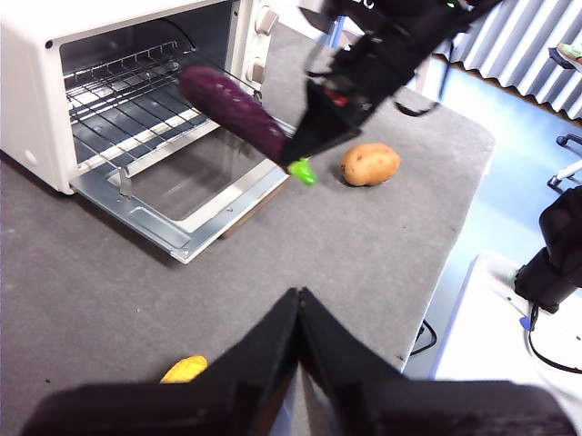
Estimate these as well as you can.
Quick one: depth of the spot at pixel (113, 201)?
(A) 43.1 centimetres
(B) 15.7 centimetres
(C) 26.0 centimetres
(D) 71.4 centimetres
(A) 43.1 centimetres

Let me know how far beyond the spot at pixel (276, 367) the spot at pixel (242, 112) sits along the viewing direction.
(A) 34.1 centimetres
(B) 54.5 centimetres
(A) 34.1 centimetres

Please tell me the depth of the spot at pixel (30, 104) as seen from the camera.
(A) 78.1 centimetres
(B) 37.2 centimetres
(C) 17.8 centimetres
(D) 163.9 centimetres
(B) 37.2 centimetres

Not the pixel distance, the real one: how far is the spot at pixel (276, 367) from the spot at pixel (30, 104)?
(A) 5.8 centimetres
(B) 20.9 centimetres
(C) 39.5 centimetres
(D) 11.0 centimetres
(C) 39.5 centimetres

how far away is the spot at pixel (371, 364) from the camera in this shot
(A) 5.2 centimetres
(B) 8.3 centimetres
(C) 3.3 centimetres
(B) 8.3 centimetres

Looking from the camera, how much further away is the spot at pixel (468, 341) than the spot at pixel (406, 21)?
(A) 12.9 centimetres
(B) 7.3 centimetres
(A) 12.9 centimetres

